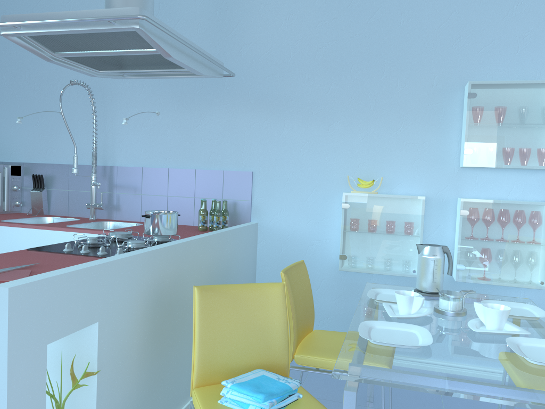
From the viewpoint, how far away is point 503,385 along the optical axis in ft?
3.89

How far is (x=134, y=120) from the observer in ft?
10.5

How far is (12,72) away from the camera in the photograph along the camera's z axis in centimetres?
346

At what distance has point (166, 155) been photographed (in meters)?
3.16

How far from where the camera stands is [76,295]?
4.41 ft

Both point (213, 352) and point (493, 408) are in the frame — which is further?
point (493, 408)

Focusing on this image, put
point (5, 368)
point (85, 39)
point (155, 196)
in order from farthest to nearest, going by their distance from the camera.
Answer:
point (155, 196) > point (85, 39) > point (5, 368)

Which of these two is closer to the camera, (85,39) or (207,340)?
(207,340)

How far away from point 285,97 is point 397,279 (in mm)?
1290

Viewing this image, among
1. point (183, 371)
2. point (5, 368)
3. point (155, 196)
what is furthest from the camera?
point (155, 196)

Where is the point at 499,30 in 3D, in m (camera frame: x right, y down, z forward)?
(1.24, -0.95, 2.59)

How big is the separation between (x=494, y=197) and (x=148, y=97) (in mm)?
2246

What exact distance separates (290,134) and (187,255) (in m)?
1.20

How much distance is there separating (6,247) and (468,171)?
2722 mm

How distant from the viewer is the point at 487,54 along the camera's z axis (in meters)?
2.61

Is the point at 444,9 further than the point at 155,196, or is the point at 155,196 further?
the point at 155,196

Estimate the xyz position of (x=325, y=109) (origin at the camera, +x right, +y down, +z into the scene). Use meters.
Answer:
(0.32, -0.57, 2.86)

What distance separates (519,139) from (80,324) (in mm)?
2229

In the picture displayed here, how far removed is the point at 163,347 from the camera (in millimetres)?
1863

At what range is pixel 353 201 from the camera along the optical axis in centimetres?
268

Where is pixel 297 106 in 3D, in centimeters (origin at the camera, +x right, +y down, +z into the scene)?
(15, -60, 290)

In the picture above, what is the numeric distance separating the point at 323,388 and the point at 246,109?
1704mm

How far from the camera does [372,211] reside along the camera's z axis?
8.71ft
